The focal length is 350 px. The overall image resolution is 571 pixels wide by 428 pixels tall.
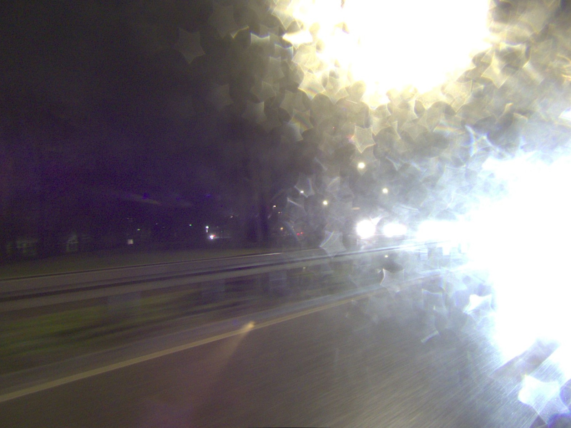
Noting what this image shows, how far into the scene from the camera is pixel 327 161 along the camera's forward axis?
9325mm

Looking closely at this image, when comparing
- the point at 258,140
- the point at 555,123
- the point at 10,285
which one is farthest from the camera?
the point at 555,123

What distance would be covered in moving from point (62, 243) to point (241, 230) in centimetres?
4875

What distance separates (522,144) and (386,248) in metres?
56.8

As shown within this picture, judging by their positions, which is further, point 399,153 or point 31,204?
point 31,204

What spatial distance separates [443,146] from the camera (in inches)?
3108

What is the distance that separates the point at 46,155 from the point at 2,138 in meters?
7.40

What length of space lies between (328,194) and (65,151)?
220ft

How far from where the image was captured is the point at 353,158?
8.29 meters

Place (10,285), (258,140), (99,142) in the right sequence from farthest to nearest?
(99,142), (258,140), (10,285)

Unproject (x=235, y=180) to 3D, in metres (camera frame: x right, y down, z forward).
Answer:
(-2.98, -1.90, 21.02)

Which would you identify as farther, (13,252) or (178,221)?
(178,221)

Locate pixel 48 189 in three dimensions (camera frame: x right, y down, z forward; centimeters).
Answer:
(-3289, -327, 4961)

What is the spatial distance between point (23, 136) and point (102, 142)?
43.2ft

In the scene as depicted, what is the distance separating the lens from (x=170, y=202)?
6515cm

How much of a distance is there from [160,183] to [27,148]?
21442 millimetres

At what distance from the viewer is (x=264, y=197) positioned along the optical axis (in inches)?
893

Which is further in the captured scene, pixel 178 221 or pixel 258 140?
pixel 178 221

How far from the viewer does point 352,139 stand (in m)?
8.33

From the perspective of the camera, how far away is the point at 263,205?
22715 mm

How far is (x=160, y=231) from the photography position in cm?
6522

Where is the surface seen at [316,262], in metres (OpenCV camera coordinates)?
(0.58, 0.88, 6.63)

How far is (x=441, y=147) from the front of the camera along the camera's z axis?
79.1 m
